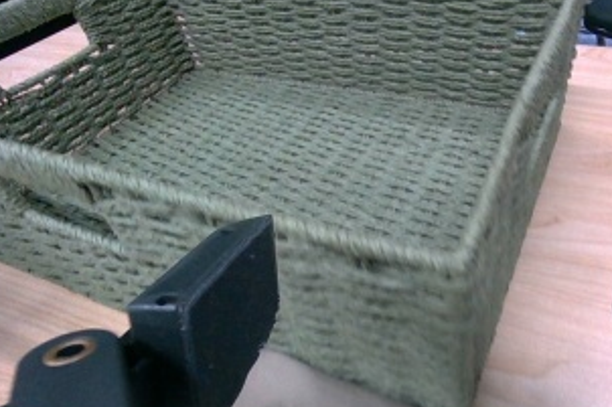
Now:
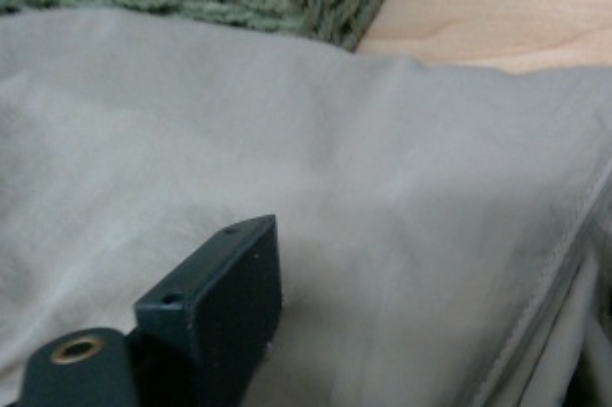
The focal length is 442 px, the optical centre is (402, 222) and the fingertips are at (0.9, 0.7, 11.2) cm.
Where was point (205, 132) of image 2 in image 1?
out of view
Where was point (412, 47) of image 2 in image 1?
[527, 387]
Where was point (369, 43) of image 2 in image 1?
[489, 373]
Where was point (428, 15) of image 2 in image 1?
[537, 347]
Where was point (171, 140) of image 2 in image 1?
out of view
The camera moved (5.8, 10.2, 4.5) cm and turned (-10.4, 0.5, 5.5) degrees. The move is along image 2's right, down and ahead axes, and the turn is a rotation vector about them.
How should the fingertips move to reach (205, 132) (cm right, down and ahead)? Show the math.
Match in image 1: out of view, so can't triangulate
Depth ~ 12.3 cm
Right of the camera = (x - centre x) * depth / focal length = (205 - 402) * 12.3 / 442 = -5.5 cm
Down from the camera = (y - centre y) * depth / focal length = (132 - 222) * 12.3 / 442 = -2.5 cm
From the fingertips = (right, down, depth) - fingertips = (-5.5, -2.5, 12.3) - (0.9, 0.7, 11.2) = (-6.4, -3.2, 1.1) cm
If I closed now, would that point be between the fingertips? no
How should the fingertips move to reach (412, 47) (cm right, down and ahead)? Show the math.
Match in image 1: (527, 387)
Lens distortion: small
Without the rotation = (527, 387) rotated by (10.4, -0.5, -5.5) degrees = (528, 289)
Disparity in y = 289 - 47 = 242 px
Pixels from centre = 289 - 222 = 67 px
Depth = (focal length * move down - pixels from centre * move ahead) / disparity = (442 * 10.2 - 67 * 4.5) / 242 = (4508.4 - 301.5) / 242 = 4206.9 / 242 = 17.4 cm
Right of the camera = (x - centre x) * depth / focal length = (412 - 402) * 17.4 / 442 = 0.4 cm
Down from the camera = (y - centre y) * depth / focal length = (47 - 222) * 17.4 / 442 = -6.9 cm
From the fingertips = (right, down, depth) - fingertips = (0.4, -6.9, 17.4) - (0.9, 0.7, 11.2) = (-0.5, -7.6, 6.2) cm
If I closed now, would that point be between the fingertips? no
